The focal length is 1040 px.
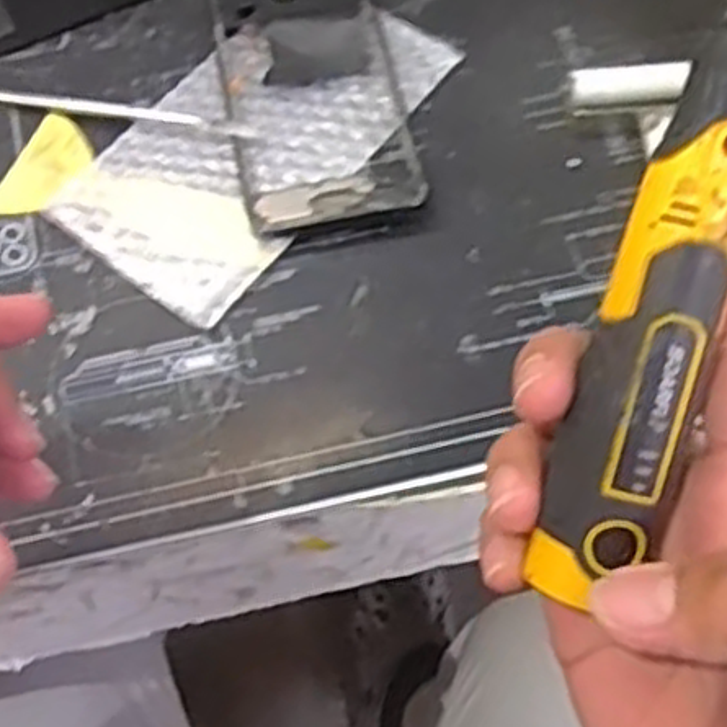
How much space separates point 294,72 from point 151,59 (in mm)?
70

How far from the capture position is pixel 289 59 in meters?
0.465

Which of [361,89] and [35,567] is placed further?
[361,89]

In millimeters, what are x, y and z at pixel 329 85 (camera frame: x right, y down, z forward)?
(-15, -124, 464)

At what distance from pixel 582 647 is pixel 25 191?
0.984ft

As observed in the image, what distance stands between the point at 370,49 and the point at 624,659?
30.3 centimetres

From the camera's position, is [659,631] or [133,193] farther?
[133,193]

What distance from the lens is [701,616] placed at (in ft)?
0.702

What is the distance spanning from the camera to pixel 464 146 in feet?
1.501

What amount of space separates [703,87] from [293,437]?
0.207 m

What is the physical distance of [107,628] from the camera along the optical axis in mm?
454

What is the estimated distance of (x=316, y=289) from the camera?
421 millimetres

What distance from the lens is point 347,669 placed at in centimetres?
109.6

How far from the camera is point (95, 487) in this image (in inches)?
14.97

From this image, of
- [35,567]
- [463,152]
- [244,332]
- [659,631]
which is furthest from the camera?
[463,152]

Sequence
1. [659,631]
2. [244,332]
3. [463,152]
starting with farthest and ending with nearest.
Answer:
[463,152] → [244,332] → [659,631]

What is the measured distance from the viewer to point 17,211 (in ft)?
1.429

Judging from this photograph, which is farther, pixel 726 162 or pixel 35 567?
pixel 35 567

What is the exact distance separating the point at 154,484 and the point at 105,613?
8.1 centimetres

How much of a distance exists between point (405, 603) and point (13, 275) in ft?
2.420

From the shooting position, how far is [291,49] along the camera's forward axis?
46.7 centimetres

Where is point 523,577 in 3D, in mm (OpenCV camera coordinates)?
(39, 53, 259)

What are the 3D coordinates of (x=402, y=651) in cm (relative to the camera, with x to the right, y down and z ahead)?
(4.0, 29.4, 106.9)
